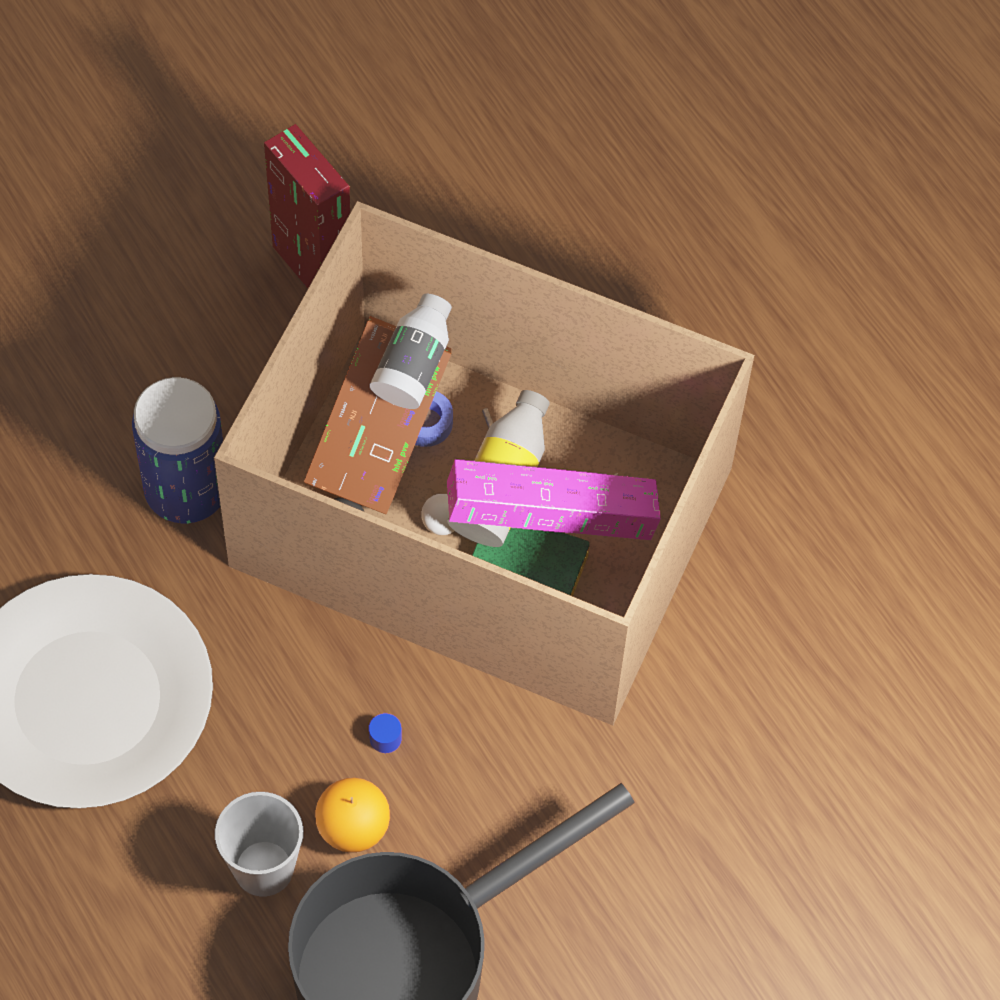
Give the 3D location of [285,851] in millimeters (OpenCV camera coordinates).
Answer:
(-196, 320, 2635)

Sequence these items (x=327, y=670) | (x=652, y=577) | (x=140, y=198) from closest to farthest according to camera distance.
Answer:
1. (x=652, y=577)
2. (x=327, y=670)
3. (x=140, y=198)

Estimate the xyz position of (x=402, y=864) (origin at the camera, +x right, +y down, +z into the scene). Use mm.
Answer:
(-86, 322, 2558)

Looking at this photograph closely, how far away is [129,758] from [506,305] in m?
0.55

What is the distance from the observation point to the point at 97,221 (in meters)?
2.95

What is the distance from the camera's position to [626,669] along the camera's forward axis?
263.1 centimetres

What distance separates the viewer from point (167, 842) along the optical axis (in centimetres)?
264.2

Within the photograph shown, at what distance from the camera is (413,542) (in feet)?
8.37

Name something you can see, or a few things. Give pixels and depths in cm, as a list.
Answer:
- box [303, 202]: 277.5 cm

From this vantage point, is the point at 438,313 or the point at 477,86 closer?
the point at 438,313

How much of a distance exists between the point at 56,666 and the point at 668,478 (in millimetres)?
618

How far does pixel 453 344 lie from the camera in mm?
2847

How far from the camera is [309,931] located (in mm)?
2587

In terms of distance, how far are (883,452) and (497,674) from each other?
45.3 centimetres

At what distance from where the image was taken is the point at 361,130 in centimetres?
300.9

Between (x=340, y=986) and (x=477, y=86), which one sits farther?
(x=477, y=86)

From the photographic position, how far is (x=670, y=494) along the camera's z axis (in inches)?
110.90

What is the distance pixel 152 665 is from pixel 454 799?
1.028 ft
